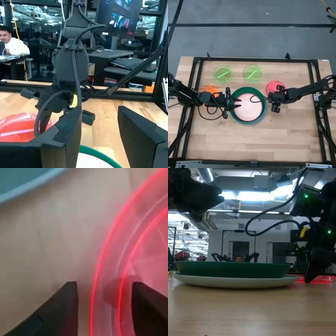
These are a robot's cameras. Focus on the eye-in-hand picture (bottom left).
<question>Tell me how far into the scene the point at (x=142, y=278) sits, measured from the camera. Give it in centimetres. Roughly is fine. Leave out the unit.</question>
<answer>12</answer>
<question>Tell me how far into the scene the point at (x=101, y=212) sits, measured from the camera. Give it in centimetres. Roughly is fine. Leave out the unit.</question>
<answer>12</answer>
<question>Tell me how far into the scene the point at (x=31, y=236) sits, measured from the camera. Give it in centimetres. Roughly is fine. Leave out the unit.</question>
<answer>11</answer>
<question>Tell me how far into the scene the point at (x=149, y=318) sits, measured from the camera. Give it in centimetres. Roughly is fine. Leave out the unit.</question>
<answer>8</answer>
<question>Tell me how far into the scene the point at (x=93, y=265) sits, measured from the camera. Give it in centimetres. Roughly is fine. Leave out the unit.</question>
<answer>11</answer>
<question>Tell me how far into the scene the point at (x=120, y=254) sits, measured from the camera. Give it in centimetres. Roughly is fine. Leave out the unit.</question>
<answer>12</answer>
